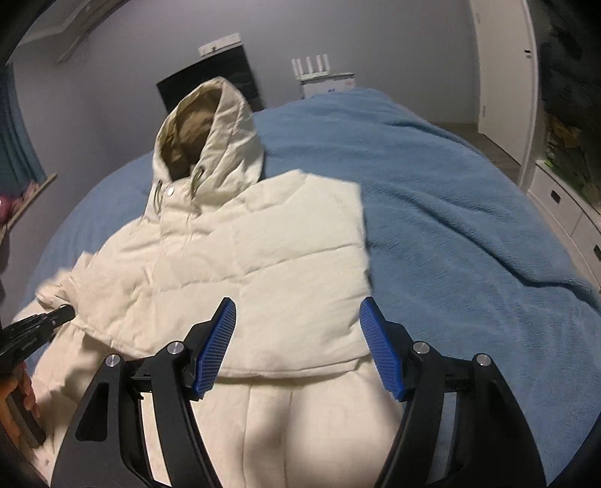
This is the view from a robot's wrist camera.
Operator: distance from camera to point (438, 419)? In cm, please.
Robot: Approximately 4 cm
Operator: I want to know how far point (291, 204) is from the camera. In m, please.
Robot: Approximately 0.29 m
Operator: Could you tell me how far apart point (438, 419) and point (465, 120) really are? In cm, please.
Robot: Approximately 243 cm
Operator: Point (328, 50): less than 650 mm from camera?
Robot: No
